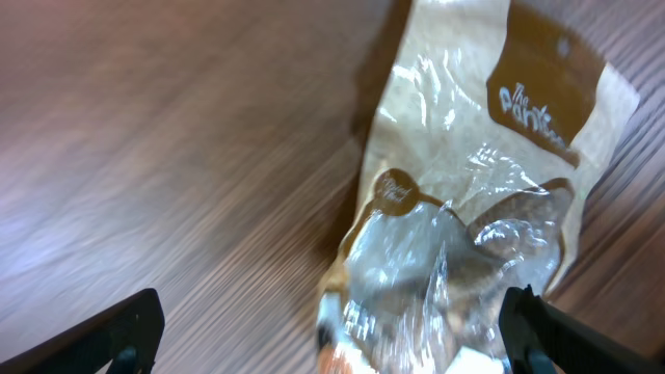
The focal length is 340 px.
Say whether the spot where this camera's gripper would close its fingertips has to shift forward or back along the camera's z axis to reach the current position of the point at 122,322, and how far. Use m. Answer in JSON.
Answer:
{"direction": "back", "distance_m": 0.017}

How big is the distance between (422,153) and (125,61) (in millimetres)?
133

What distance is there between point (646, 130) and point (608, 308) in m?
0.114

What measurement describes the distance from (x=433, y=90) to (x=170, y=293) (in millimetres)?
153

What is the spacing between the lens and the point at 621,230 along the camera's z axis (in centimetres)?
20.7

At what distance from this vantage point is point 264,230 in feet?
0.513

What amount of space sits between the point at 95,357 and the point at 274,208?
93 millimetres

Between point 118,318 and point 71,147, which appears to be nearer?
point 118,318

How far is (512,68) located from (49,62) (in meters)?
0.203

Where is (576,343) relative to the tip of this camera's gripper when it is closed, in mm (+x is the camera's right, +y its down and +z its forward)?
(49, -3, -29)

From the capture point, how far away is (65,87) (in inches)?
5.12

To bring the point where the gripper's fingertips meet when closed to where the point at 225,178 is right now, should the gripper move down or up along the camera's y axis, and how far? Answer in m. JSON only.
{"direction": "up", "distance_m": 0.038}

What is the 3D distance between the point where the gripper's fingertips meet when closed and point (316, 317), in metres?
0.080

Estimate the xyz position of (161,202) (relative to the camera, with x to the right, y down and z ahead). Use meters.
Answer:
(-0.074, 0.006, 0.144)

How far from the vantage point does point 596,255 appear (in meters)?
0.207

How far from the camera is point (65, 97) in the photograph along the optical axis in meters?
0.130

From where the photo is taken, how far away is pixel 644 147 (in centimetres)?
19.9

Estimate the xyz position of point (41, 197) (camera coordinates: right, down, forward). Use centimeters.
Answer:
(-11.7, 0.4, 13.4)

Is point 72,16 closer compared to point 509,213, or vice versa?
point 72,16

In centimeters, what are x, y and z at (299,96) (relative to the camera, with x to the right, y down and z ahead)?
(-1.5, -4.1, 15.0)

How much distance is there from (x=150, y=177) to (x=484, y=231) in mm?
160

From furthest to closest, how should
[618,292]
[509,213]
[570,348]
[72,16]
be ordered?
[618,292], [509,213], [72,16], [570,348]

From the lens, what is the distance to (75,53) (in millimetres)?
129

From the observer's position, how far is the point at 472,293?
17.1cm

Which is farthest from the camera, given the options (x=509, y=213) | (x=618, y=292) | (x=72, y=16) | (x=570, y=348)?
(x=618, y=292)

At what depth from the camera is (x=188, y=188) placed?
146 millimetres

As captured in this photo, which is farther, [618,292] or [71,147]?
[618,292]
